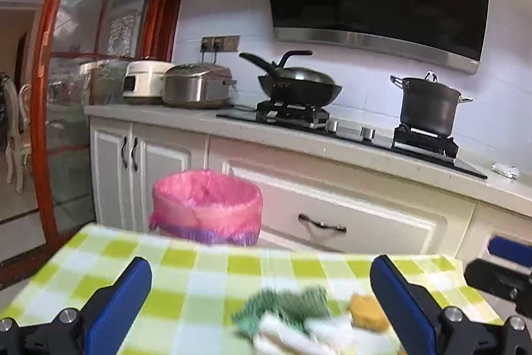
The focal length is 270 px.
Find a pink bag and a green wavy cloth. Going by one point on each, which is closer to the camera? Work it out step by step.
Pink bag: pixel (210, 217), depth ≈ 47.6 cm
Green wavy cloth: pixel (289, 306), depth ≈ 28.2 cm
Depths: 28.2 < 47.6
Closer: green wavy cloth
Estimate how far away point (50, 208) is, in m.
1.059
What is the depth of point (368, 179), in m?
0.575
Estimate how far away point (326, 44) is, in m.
1.057
